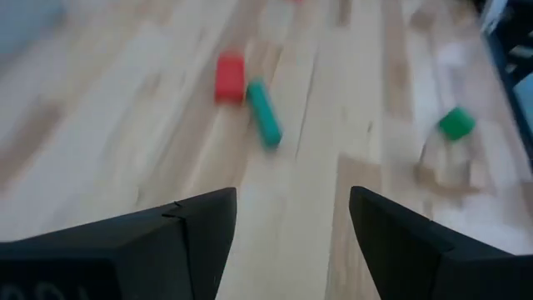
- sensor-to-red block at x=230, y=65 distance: 0.30 m.
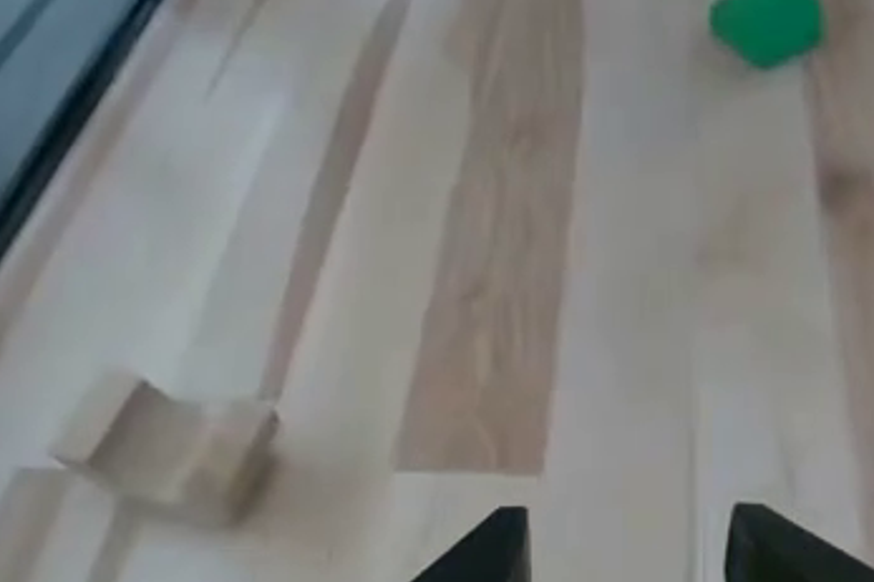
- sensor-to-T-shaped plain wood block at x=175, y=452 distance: 0.24 m.
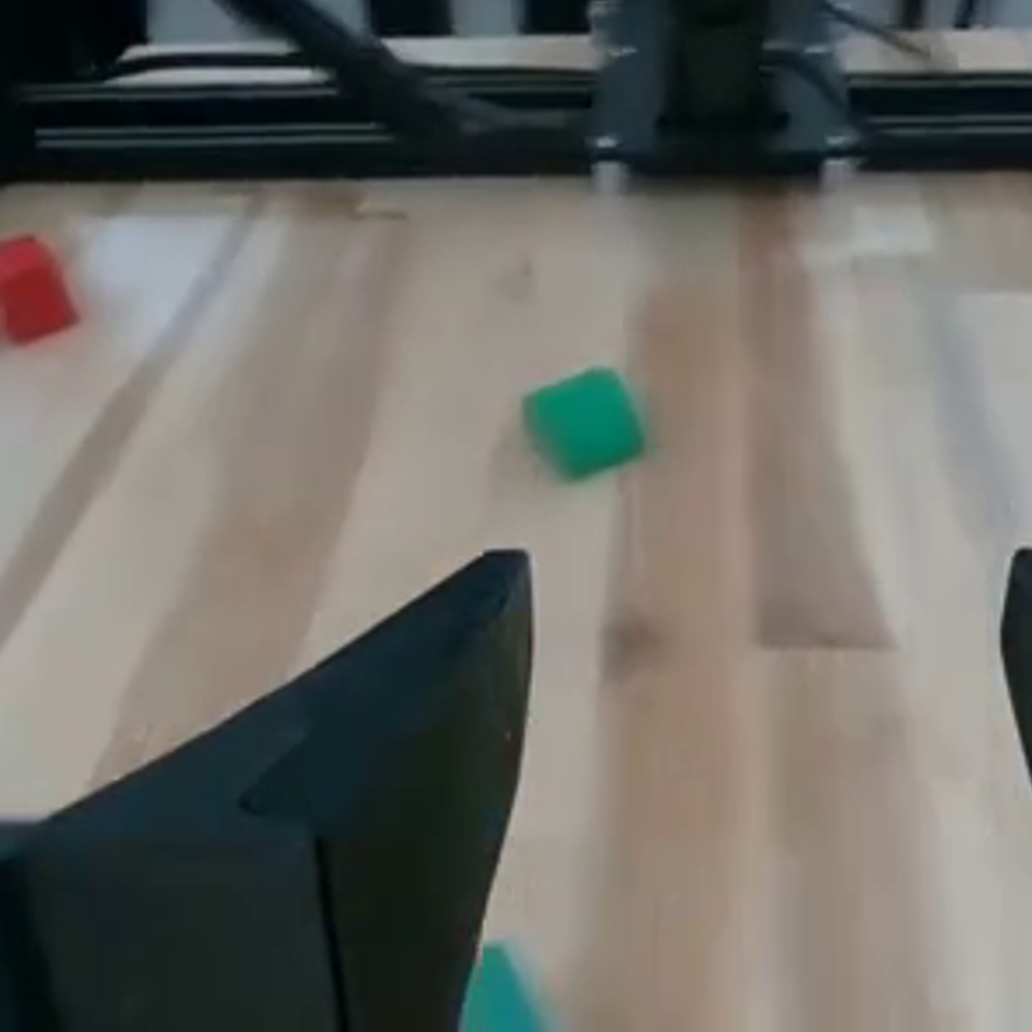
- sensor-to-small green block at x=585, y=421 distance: 0.39 m.
